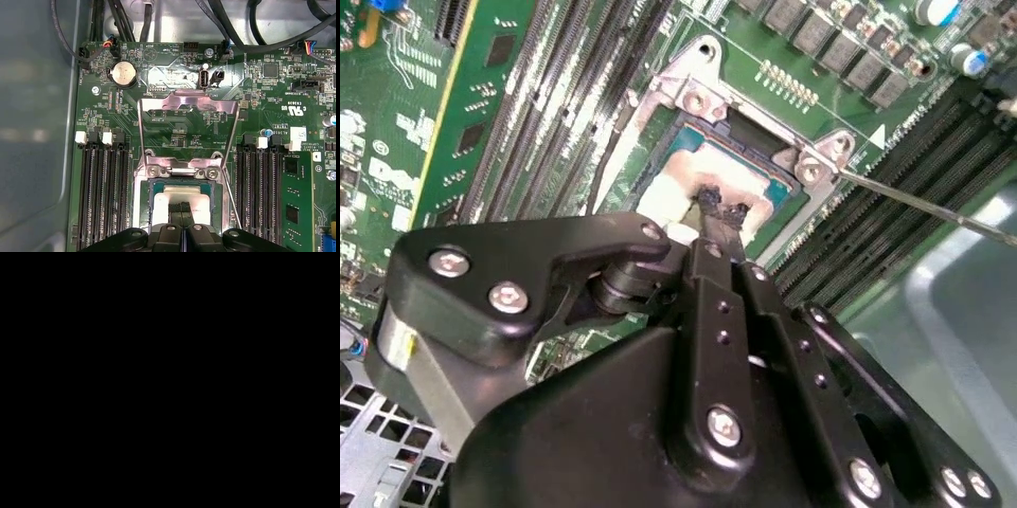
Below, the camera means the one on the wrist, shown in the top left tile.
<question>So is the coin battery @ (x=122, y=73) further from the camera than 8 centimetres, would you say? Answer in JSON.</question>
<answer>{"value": true}</answer>
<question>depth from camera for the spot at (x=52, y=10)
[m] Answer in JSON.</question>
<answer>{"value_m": 0.138}</answer>
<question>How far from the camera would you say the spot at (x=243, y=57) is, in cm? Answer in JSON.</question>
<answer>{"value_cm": 17.6}</answer>
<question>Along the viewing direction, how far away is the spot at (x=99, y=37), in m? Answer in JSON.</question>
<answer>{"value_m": 0.194}</answer>
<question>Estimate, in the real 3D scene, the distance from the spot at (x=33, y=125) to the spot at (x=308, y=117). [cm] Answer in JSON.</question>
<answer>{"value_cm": 20.4}</answer>
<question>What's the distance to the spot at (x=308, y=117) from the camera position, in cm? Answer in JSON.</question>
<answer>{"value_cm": 17.1}</answer>
